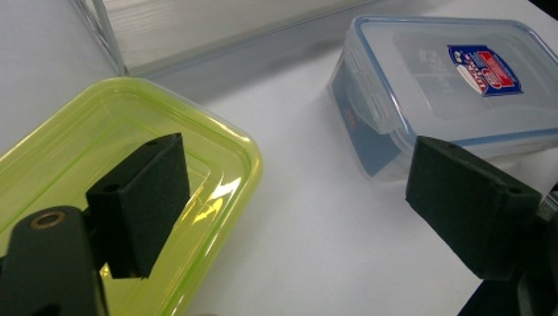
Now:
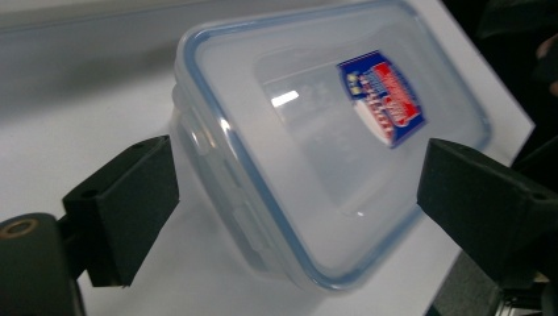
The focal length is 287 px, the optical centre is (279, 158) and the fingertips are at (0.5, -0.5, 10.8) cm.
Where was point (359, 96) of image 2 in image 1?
[462, 63]
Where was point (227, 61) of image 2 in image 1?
[375, 32]
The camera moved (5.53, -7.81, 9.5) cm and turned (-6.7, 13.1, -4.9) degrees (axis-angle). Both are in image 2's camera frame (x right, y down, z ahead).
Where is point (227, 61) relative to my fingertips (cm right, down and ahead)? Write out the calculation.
Match in image 1: (375, 32)
Lens distortion: small
Without the rotation = (375, 32) rotated by (6.7, -13.1, 4.9) degrees = (321, 4)
Disparity in x = 321 - 227 = 94 px
Pixels from centre = 321 - 279 = 42 px
Depth = (focal length * move right - pixels from centre * move ahead) / disparity = (287 * 5.53 - 42 * 9.5) / 94 = (1587.11 - 399) / 94 = 1188.11 / 94 = 12.6 cm
Right of the camera = (x - centre x) * depth / focal length = (227 - 279) * 12.6 / 287 = -2.3 cm
Down from the camera = (y - centre y) * depth / focal length = (61 - 158) * 12.6 / 287 = -4.3 cm
Offset = (right, down, depth) - fingertips = (-2.3, -4.3, 12.6) - (0.5, -0.5, 10.8) = (-2.8, -3.8, 1.8) cm
Would closing now pinch that exact spot? no
